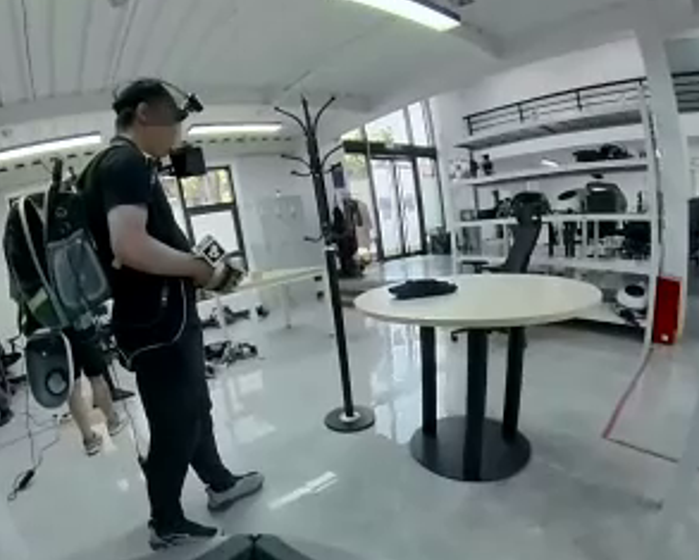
### Taking depth into account, what's the distance between pixel (282,418) and pixel (251,91)? In metres, please.
3.34 m

### Work out which of pixel (63,120) and pixel (537,299) is closer to the camera.
pixel (537,299)

### I want to know how far pixel (230,310) is from the camera. In metres, please.
5.22 m

### How much distance separates the camera from pixel (540,365)? In metres, please.
2.35 m

### Could you figure out which of pixel (282,418) and pixel (251,91) is farther away?
pixel (251,91)

### How far from the camera would you say pixel (559,198) is? In metres, please.
3.12 m

### Estimate how far pixel (63,120) lies from pixel (559,198) in the physical scene. In metres, please.
4.60 m

### What's the length of the vector from pixel (537,299) to pixel (540,365)? In metres, please.
1.43 m

